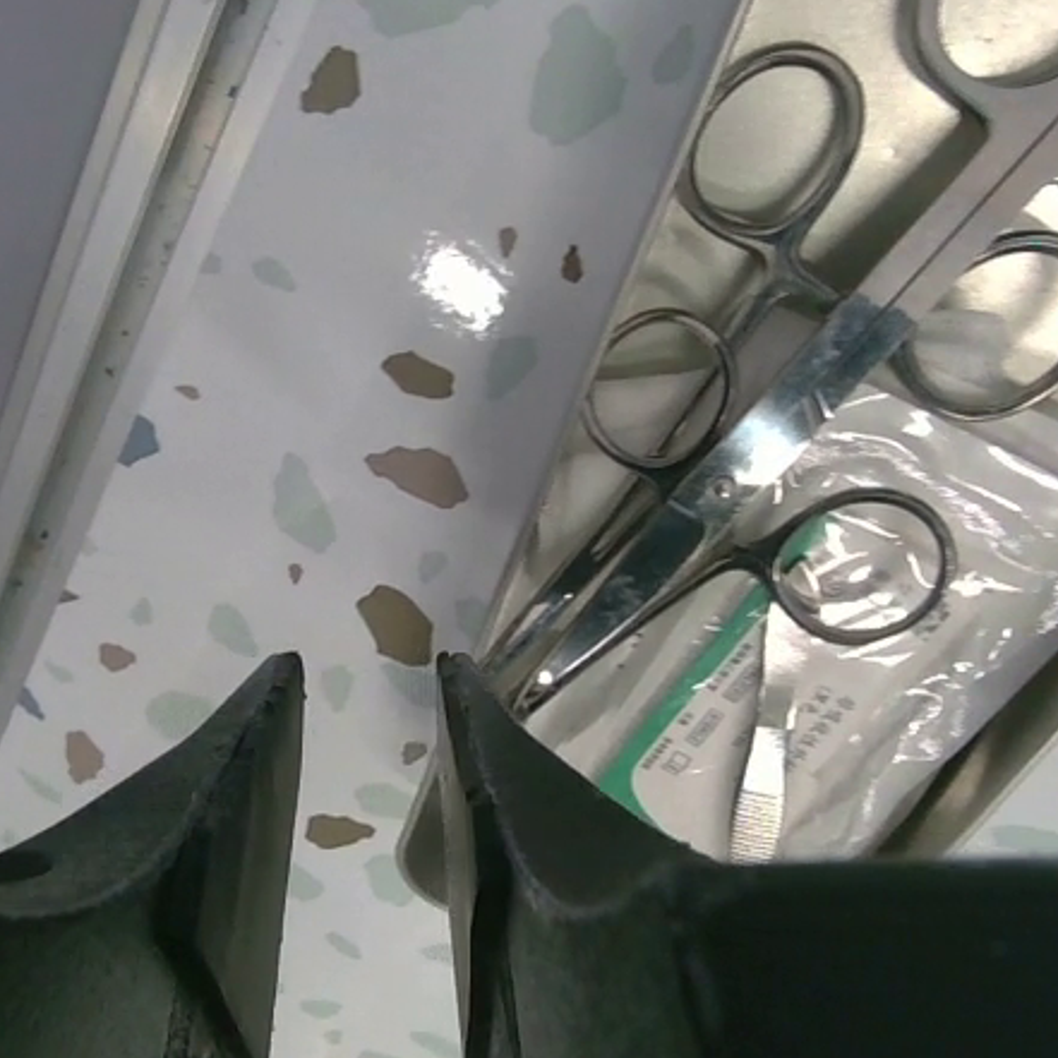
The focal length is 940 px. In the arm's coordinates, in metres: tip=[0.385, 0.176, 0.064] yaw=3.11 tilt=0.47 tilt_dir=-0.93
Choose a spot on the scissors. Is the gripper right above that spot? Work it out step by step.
Scissors: at (1040, 121)
Going straight down, the gripper lands at: (451, 527)
Gap right in the picture: about 0.084 m
Gap up in the picture: about 0.080 m
Picture right, in the arm's axes = (cos(yaw), sin(yaw)) = (cos(3.11), sin(3.11)) = (-1.000, 0.032)
Picture up, in the arm's axes = (-sin(yaw), cos(yaw)) = (-0.032, -1.000)
Move = gap right * picture right + gap up * picture up = 0.084 * (-1.000, 0.032) + 0.080 * (-0.032, -1.000) = (-0.087, -0.077) m
Target = tip + move = (0.385, 0.176) + (-0.087, -0.077) = (0.298, 0.099) m
Distance to move = sqrt((-0.087)^2 + (-0.077)^2) = 0.116 m
Lined up (within 0.02 m)? 0.116 >= 0.02, so no
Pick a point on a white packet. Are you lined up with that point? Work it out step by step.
White packet: at (891, 708)
Going straight down, the gripper lands at: (451, 527)
Gap right in the picture: about 0.083 m
Gap up in the picture: about -0.012 m
Picture right, in the arm's axes = (cos(yaw), sin(yaw)) = (cos(3.11), sin(3.11)) = (-1.000, 0.032)
Picture up, in the arm's axes = (-sin(yaw), cos(yaw)) = (-0.032, -1.000)
Move = gap right * picture right + gap up * picture up = 0.083 * (-1.000, 0.032) + (-0.012) * (-0.032, -1.000) = (-0.083, 0.015) m
Target = tip + move = (0.385, 0.176) + (-0.083, 0.015) = (0.302, 0.191) m
Distance to move = sqrt((-0.083)^2 + 0.015^2) = 0.084 m
Lined up (within 0.02 m)? 0.084 >= 0.02, so no
